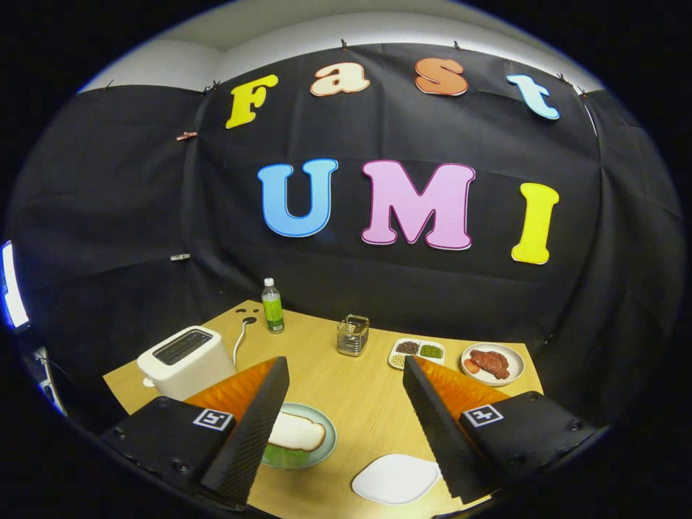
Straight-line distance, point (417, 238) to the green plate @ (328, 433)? around 659 millimeters
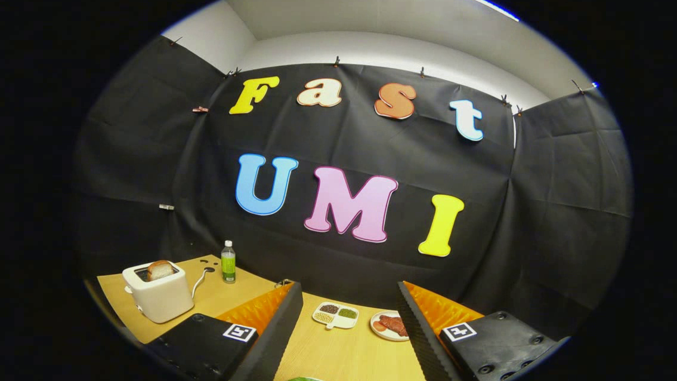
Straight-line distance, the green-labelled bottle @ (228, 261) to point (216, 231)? around 346 millimeters
